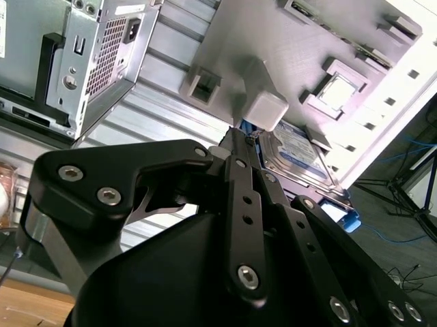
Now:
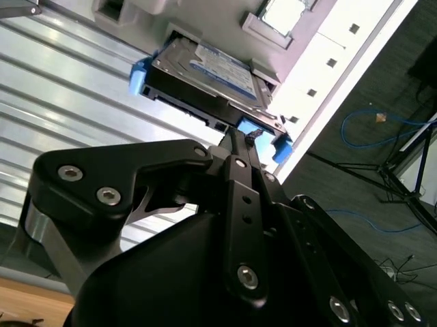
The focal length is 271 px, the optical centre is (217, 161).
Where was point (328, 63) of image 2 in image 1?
[367, 127]
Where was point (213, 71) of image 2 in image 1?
[293, 154]
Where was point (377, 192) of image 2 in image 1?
[385, 205]
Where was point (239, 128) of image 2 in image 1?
[321, 207]
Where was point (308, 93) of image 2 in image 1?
[348, 148]
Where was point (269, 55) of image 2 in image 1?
[321, 123]
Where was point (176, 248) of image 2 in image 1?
on the gripper
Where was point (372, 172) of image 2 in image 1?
[382, 187]
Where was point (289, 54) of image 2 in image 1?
[339, 123]
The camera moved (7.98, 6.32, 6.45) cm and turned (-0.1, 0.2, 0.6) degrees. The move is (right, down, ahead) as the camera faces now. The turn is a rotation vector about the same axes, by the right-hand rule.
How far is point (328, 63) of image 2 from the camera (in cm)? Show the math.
In image 1: (367, 127)
Lens distortion: small
With the camera's turn undone = (367, 127) rotated by (0.1, -0.2, -0.6) degrees = (365, 125)
Parallax in y = 125 − 63 = 62 px
Pixels from centre = 125 − 161 = -36 px
Depth = (focal length × move down − pixels from centre × move ahead) ÷ parallax = (271 × 6.32 − (-36) × 6.45) ÷ 62 = (1712.72 − (-232.2)) ÷ 62 = 1944.92 ÷ 62 = 31.4 cm
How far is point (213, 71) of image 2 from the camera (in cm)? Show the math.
In image 1: (293, 154)
Lens distortion: small
With the camera's turn undone = (293, 154) rotated by (0.1, -0.2, -0.6) degrees = (292, 153)
Parallax in y = 153 − 71 = 82 px
Pixels from centre = 153 − 161 = -8 px
Depth = (focal length × move down − pixels from centre × move ahead) ÷ parallax = (271 × 6.32 − (-8) × 6.45) ÷ 82 = (1712.72 − (-51.6)) ÷ 82 = 1764.32 ÷ 82 = 21.5 cm
